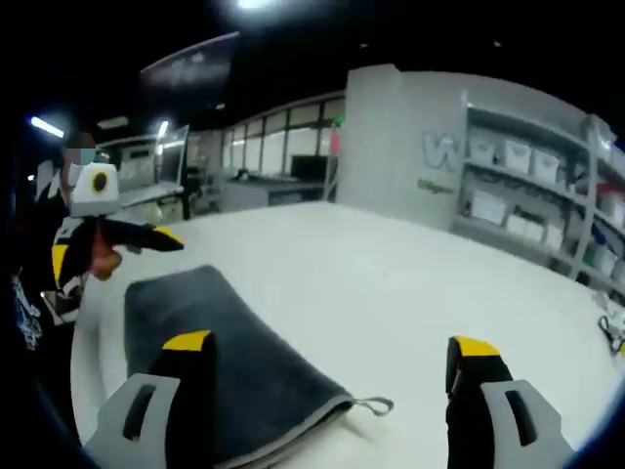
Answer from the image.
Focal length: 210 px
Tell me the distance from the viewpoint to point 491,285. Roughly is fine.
Roughly 39 cm.

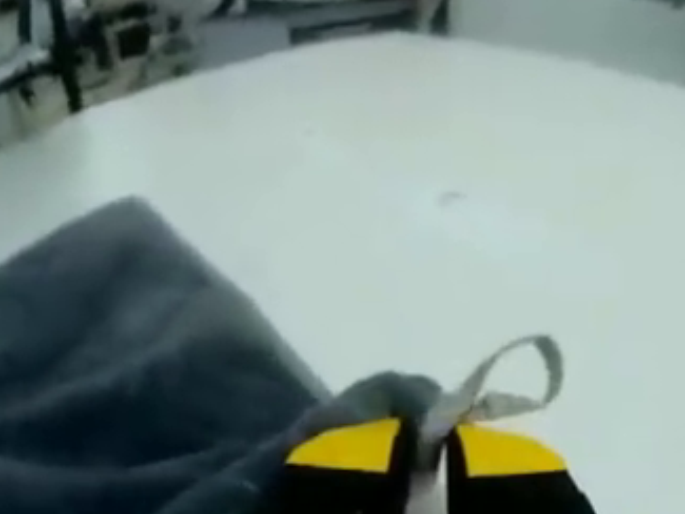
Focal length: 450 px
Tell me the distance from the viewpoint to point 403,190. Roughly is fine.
Roughly 32 cm.

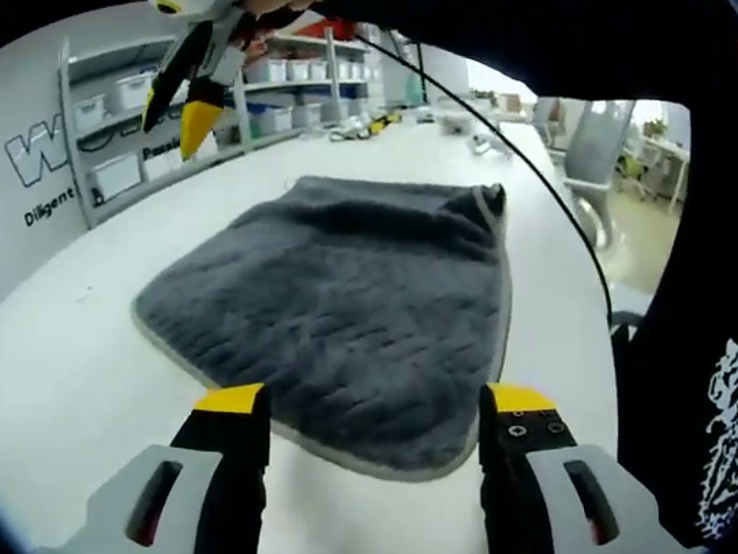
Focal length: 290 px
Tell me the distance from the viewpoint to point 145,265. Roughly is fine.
Roughly 32 cm.

